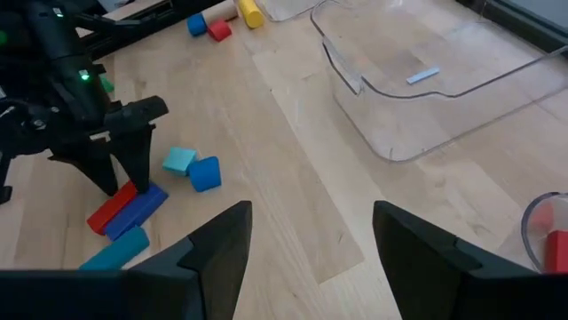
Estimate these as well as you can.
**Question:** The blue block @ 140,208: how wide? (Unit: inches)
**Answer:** 1.2 in.

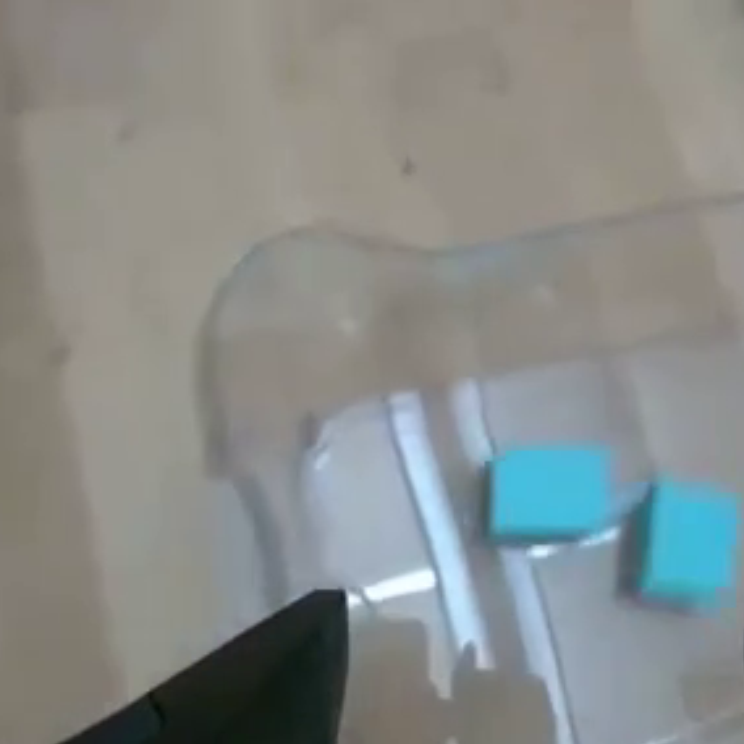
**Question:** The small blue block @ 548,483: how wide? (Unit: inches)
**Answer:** 1.5 in.

